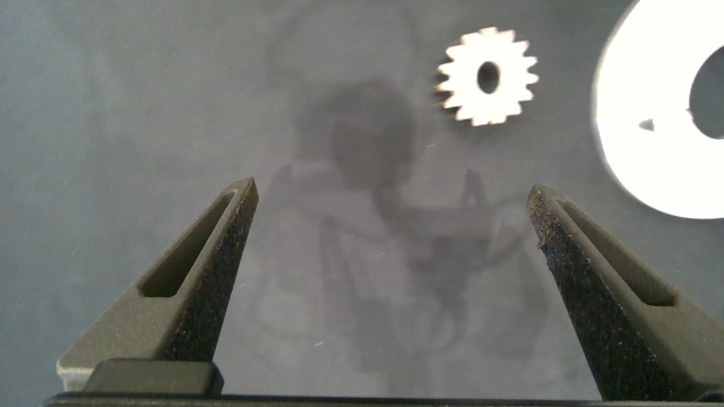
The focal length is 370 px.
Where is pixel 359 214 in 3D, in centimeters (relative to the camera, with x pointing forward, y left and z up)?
(20.6, 0.1, -0.6)

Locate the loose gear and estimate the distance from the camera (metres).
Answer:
(488, 77), 0.186 metres

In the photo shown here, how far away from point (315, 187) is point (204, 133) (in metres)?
0.064

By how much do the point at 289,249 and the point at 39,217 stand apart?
0.440ft

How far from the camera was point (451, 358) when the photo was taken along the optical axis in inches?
9.06

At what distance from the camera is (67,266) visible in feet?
0.663

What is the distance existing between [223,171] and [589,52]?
20.4cm

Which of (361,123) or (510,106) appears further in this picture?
(361,123)

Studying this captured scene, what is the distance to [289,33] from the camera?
182mm

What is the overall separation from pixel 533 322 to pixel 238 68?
0.740 feet

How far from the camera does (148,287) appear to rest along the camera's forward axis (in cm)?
8.0

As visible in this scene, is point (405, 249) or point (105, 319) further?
point (405, 249)

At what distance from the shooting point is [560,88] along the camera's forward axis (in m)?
0.195

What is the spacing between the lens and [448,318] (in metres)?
0.224

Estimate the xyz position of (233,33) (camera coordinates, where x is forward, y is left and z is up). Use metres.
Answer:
(0.181, 0.063, 0.084)

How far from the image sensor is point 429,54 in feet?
0.617

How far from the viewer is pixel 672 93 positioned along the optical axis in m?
0.191

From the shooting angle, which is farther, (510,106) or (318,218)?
(318,218)
